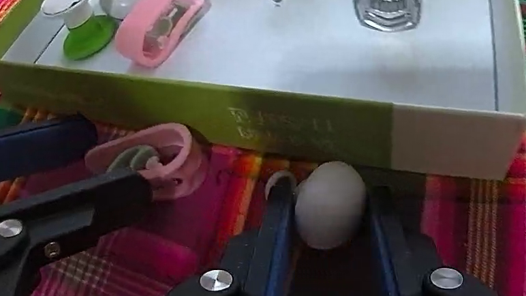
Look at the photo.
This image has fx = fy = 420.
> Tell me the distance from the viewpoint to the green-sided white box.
Depth: 7 inches.
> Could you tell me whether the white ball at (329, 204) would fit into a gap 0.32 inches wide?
No.
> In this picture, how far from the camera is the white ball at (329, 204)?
Close to 4 inches.
